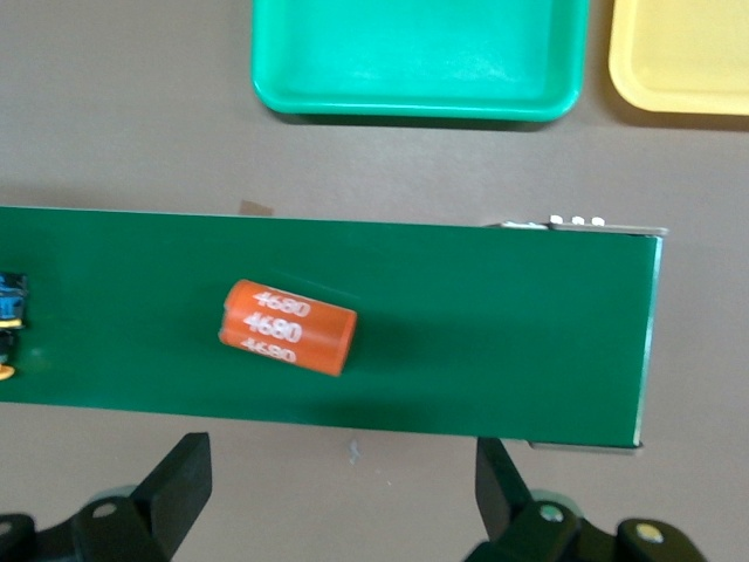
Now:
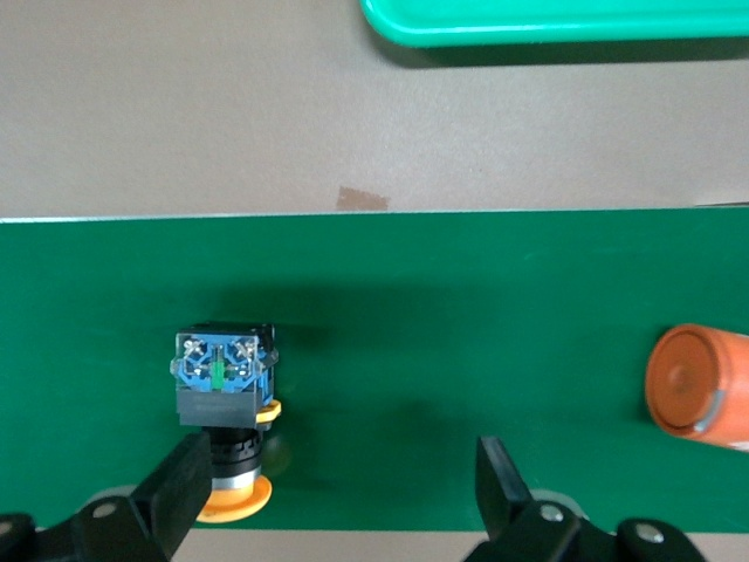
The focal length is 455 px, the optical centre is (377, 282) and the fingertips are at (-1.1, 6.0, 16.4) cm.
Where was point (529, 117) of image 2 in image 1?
[370, 161]
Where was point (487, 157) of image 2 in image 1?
[339, 185]
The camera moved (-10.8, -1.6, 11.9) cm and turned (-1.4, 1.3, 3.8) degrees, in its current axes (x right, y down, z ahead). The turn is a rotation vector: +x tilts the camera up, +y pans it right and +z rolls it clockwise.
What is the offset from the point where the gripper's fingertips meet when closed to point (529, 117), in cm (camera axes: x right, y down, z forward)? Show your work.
Same point in image 1: (370, 161)
Lens distortion: small
Without the rotation = (370, 161) rotated by (1.4, -1.3, -3.8) degrees = (351, 150)
Shift in x = 351 - 529 = -178 px
Pixels from centre = 351 - 377 = -26 px
Depth = (focal length * move right - pixels from centre * move ahead) / shift = (455 * (-10.8) - (-26) * 11.9) / (-178) = (-4914 - (-309.4)) / (-178) = -4604.6 / (-178) = 25.9 cm
Right of the camera ≈ 8.7 cm
Down from the camera ≈ -9.5 cm
From the fingertips = (right, down, depth) - fingertips = (8.7, -9.5, 25.9) - (-1.1, 6.0, 16.4) = (9.8, -15.5, 9.5) cm
Between the fingers? no
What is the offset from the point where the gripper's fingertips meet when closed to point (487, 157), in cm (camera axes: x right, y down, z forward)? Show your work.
Same point in image 1: (339, 185)
Lens distortion: small
Without the rotation = (339, 185) rotated by (1.4, -1.3, -3.8) degrees = (322, 176)
Shift in x = 322 - 487 = -165 px
Pixels from centre = 322 - 377 = -55 px
Depth = (focal length * move right - pixels from centre * move ahead) / shift = (455 * (-10.8) - (-55) * 11.9) / (-165) = (-4914 - (-654.5)) / (-165) = -4259.5 / (-165) = 25.8 cm
Right of the camera = (x - centre x) * depth / focal length = (487 - 377) * 25.8 / 455 = 6.2 cm
Down from the camera = (y - centre y) * depth / focal length = (157 - 282) * 25.8 / 455 = -7.1 cm
From the fingertips = (right, down, depth) - fingertips = (6.2, -7.1, 25.8) - (-1.1, 6.0, 16.4) = (7.3, -13.1, 9.4) cm
Between the fingers? no
